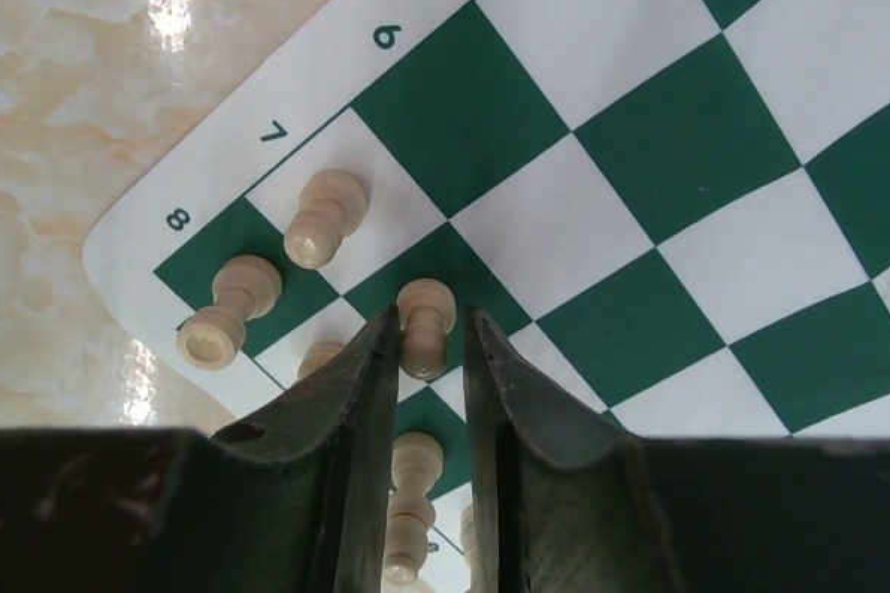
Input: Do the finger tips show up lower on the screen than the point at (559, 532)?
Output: no
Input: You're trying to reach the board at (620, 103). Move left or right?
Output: right
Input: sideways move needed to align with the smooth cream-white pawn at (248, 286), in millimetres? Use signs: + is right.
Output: -47
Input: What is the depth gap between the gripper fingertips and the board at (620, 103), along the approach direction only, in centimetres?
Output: 2.8
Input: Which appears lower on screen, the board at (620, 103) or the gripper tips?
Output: the gripper tips
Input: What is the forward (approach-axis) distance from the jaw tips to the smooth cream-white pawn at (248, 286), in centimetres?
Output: 0.6
